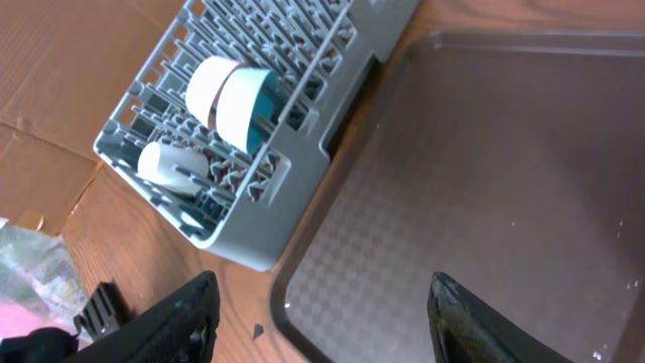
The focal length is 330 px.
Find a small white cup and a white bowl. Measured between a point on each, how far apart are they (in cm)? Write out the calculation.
Small white cup: at (165, 165), depth: about 46.9 cm
White bowl: at (207, 86), depth: about 45.8 cm
Gap in the image plane: about 12.8 cm
Depth gap = 46.9 - 45.8 = 1.1 cm
Total distance = sqrt(gap in the image plane^2 + depth gap^2) = sqrt(12.8^2 + 1.1^2) = 12.8 cm
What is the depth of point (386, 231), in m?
0.347
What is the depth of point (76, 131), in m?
0.783
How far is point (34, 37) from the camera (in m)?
0.681
